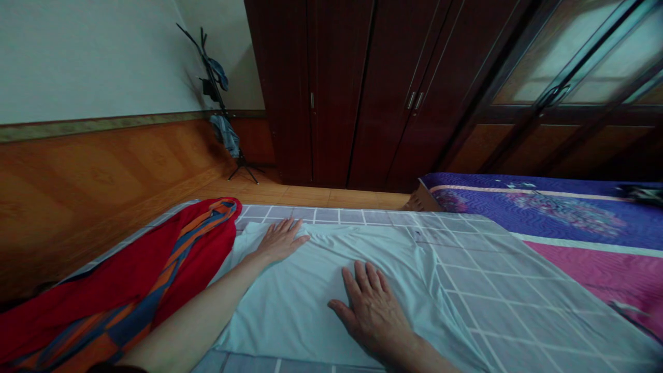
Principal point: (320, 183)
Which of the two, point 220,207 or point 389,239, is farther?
point 220,207

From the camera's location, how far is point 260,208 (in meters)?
0.525

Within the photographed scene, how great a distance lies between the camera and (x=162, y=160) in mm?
1439

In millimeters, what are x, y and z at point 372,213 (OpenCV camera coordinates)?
(158, 120, 494)

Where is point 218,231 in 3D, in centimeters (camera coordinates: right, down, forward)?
(-26.8, 16.6, 42.6)

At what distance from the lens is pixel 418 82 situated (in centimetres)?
102.2

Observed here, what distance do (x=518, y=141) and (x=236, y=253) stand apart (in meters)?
1.955

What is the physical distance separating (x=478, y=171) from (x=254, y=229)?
1.669 metres

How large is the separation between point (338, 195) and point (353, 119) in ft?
3.102

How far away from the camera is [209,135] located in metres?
1.717

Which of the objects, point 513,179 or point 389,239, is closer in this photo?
point 389,239

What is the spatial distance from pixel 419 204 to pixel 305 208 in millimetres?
937

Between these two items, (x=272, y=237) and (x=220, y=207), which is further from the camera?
(x=220, y=207)

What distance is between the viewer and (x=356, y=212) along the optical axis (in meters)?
0.499

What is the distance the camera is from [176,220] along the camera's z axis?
0.401 metres

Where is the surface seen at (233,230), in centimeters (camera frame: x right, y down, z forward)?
(-23.8, 16.8, 43.9)

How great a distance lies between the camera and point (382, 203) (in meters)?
1.535

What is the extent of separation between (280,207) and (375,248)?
0.314 metres

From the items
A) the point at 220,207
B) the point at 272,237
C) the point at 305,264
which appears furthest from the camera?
the point at 220,207

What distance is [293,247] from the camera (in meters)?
0.369

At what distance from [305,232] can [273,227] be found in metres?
0.084

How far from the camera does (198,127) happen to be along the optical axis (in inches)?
63.65

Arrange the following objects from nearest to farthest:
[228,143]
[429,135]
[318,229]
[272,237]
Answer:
[272,237] < [318,229] < [429,135] < [228,143]
